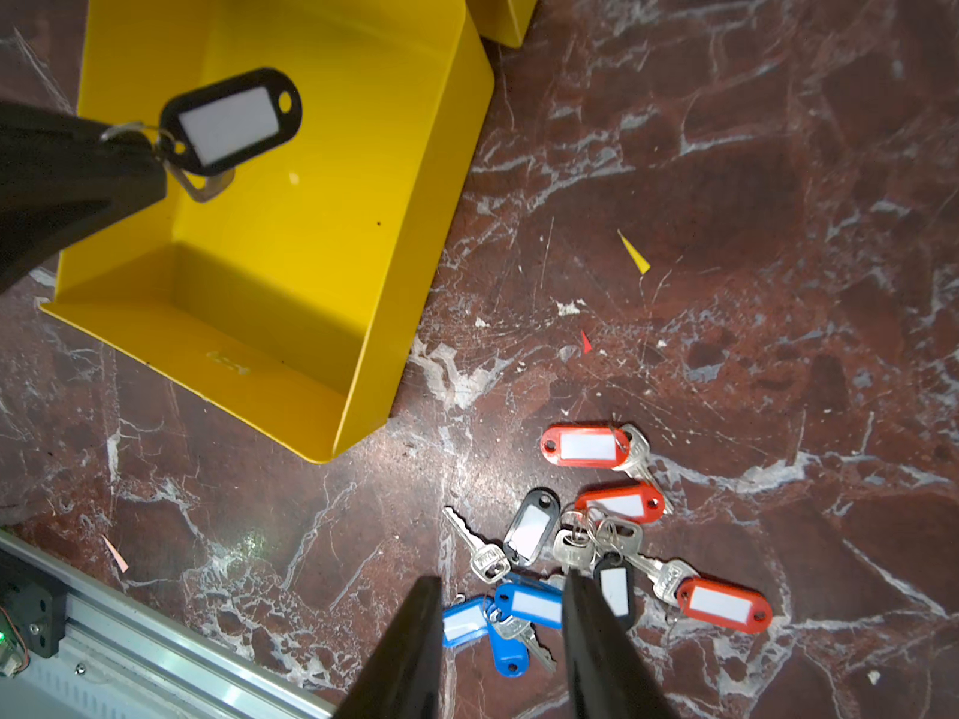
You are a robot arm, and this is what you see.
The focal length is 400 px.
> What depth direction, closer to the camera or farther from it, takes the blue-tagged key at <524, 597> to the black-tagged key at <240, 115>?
closer
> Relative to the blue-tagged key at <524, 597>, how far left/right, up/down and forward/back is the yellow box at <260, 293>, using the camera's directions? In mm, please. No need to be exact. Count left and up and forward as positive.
+170, +174, +18
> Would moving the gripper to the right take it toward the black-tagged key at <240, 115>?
no
